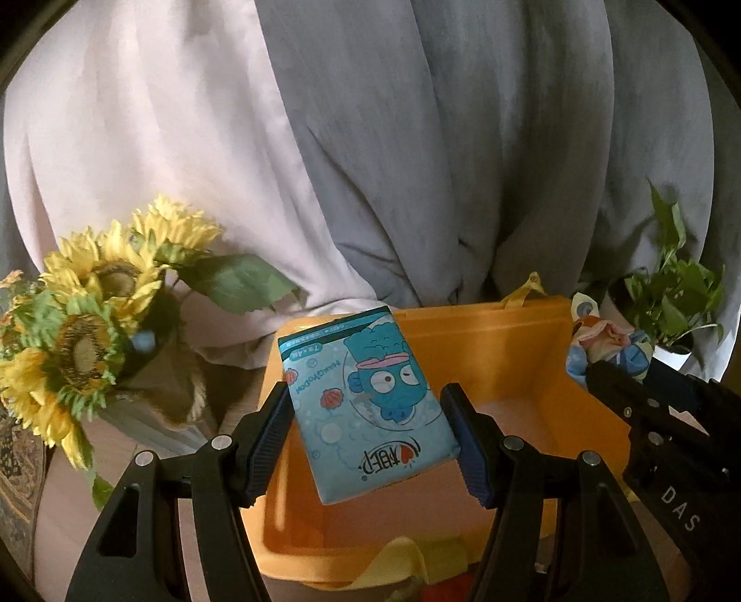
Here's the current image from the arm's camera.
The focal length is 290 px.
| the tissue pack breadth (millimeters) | 46 |
